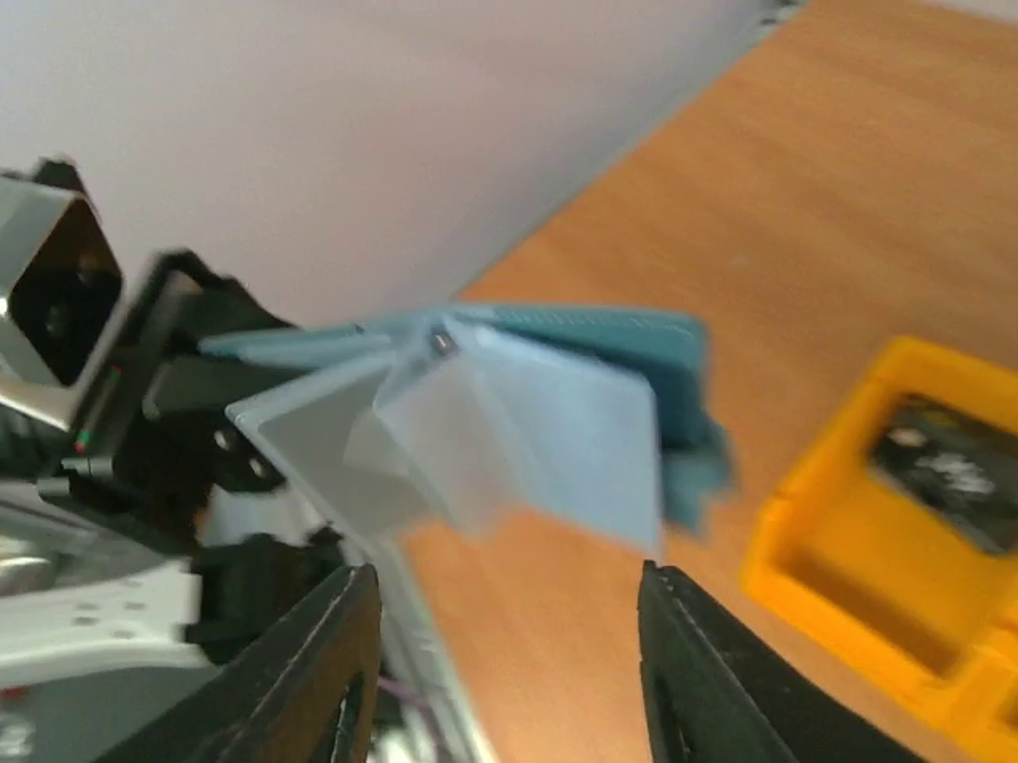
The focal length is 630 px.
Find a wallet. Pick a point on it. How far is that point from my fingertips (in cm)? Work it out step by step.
Where the fingertips would meet: at (508, 598), depth ≈ 9.5 cm
Wallet: at (465, 414), depth ≈ 18.7 cm
Forward = object depth - fingertip depth = 18.7 - 9.5 = 9.2 cm
Right of the fingertips ≈ -1.2 cm
Down from the fingertips ≈ -2.3 cm
Distance = sqrt(forward^2 + right^2 + down^2) = sqrt(9.2^2 + (-1.2)^2 + (-2.3)^2) = 9.6 cm
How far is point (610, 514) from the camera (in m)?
0.20
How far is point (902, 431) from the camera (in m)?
0.38
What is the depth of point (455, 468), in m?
0.19
